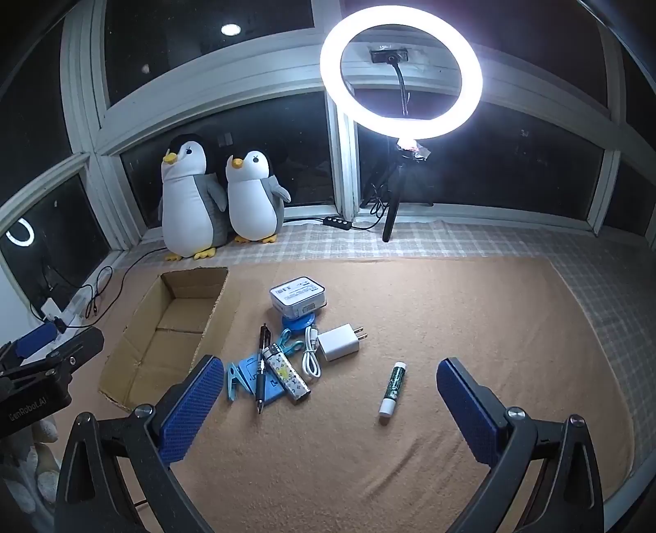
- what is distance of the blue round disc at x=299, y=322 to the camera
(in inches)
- 14.0 inches
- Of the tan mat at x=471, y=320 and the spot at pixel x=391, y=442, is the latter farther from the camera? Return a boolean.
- False
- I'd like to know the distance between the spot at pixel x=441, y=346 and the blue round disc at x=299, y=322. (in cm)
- 20.3 centimetres
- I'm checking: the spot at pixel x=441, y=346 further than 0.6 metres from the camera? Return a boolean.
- False
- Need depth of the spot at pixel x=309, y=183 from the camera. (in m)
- 0.588 metres
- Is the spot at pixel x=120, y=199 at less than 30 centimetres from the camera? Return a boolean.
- False
